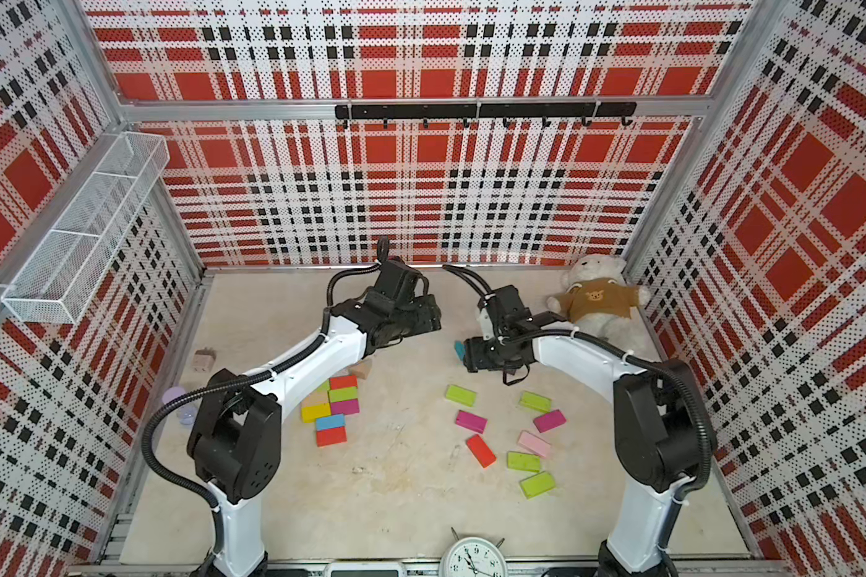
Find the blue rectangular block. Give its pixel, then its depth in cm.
(324, 422), 95.2 cm
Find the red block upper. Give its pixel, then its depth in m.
(351, 382), 1.008 m
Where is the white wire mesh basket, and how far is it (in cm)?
(58, 286), 69.6 cm
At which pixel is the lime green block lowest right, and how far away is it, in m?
(534, 484), 0.866 m
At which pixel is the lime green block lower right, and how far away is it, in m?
(524, 461), 0.885 m
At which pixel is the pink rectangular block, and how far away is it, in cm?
(532, 443), 91.5 cm
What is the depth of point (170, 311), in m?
1.156
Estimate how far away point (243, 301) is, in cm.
117.4
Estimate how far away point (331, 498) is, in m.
0.857
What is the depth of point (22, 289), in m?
0.653
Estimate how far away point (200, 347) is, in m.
1.070
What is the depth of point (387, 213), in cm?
116.4
